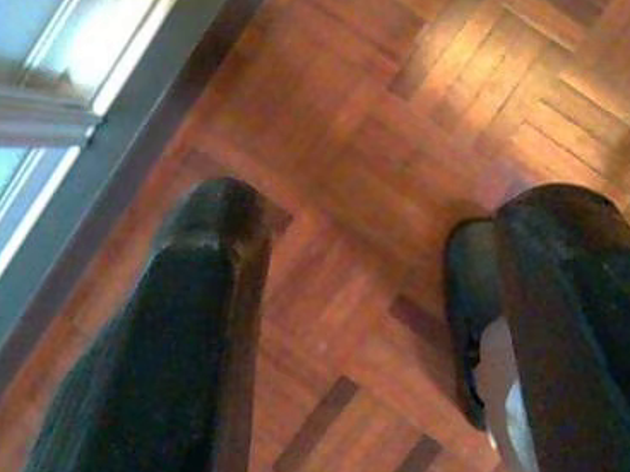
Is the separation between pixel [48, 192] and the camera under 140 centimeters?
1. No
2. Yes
2.
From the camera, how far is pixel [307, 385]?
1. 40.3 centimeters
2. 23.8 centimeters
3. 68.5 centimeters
3.
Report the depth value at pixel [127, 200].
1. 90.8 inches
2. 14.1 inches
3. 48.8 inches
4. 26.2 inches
4.
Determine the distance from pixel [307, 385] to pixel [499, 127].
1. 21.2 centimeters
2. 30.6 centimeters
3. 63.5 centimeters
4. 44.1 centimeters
2.
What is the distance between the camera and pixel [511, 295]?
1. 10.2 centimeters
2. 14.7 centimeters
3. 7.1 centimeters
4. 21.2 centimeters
1.
